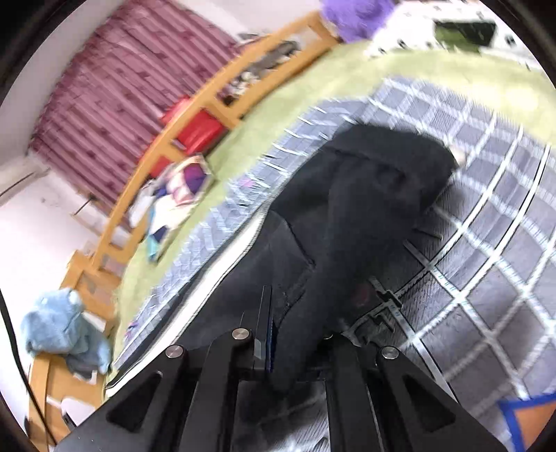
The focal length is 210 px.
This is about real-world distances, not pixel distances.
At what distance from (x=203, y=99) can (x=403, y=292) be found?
931mm

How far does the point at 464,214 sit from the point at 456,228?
0.016 m

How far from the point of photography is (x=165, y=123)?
64.24 inches

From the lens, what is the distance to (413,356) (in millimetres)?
108

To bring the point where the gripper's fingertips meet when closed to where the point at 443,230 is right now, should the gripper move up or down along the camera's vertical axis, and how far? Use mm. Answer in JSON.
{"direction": "up", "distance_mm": 42}

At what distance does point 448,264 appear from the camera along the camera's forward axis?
124mm

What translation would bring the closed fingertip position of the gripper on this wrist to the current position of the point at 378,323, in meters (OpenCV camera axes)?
(0.071, 0.028, 0.010)

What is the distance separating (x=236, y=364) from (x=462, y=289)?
0.148 m

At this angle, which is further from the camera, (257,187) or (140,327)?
(140,327)

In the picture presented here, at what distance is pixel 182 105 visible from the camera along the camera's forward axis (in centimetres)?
158.4

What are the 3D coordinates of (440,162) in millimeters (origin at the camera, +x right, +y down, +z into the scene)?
(113, -53, 116)

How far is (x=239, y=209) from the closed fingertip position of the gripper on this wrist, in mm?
267

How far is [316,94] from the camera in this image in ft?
1.712

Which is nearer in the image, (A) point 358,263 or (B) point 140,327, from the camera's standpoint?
(A) point 358,263

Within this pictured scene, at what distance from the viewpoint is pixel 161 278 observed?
53.9 centimetres

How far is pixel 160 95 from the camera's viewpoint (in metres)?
1.526

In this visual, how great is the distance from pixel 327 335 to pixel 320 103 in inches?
19.30

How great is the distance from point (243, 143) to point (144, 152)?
5.921ft

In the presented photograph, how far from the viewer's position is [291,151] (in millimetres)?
375

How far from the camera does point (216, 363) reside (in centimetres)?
6.3

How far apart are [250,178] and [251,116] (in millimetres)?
511

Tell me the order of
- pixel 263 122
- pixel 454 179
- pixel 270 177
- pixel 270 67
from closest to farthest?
pixel 454 179, pixel 270 177, pixel 263 122, pixel 270 67

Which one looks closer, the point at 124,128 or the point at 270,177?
the point at 270,177

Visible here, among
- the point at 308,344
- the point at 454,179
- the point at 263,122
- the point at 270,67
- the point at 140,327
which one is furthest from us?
the point at 270,67

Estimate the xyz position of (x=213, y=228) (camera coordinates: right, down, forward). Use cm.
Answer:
(-13.8, -1.6, 41.4)

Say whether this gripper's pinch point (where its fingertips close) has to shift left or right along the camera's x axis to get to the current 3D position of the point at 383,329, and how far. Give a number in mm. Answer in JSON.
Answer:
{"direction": "right", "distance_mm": 73}

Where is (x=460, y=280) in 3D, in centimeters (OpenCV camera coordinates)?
(12.7, 3.1, 11.1)
